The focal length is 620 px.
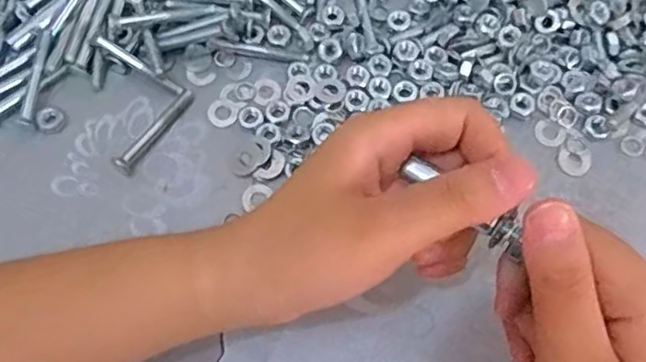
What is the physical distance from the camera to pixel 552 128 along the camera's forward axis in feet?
1.095

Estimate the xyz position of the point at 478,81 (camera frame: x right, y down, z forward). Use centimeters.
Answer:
(8.3, -5.3, 33.5)

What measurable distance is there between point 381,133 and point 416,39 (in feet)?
0.474

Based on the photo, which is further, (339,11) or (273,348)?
(339,11)

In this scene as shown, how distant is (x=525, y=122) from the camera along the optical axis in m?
0.334

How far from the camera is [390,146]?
8.71 inches

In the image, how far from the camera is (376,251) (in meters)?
0.198

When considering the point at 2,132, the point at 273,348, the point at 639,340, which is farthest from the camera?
the point at 2,132

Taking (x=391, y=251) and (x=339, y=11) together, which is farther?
(x=339, y=11)

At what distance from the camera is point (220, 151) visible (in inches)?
12.75

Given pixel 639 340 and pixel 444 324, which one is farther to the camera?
pixel 444 324

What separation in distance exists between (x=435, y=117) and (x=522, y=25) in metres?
0.155

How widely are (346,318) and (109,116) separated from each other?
16.4cm

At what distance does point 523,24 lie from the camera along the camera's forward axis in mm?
347

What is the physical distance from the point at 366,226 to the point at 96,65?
210mm

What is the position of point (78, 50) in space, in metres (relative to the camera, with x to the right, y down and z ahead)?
(-0.132, -0.071, 0.337)

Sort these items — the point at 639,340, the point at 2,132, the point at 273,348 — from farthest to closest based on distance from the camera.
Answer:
the point at 2,132 → the point at 273,348 → the point at 639,340

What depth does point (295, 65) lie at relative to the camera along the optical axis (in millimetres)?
342

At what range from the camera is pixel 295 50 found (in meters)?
0.346

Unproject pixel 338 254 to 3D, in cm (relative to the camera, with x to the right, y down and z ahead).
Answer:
(0.5, 2.3, 19.8)

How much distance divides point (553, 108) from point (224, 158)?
0.583ft

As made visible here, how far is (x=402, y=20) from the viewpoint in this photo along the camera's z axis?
13.86 inches

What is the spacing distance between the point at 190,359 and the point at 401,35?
204 millimetres
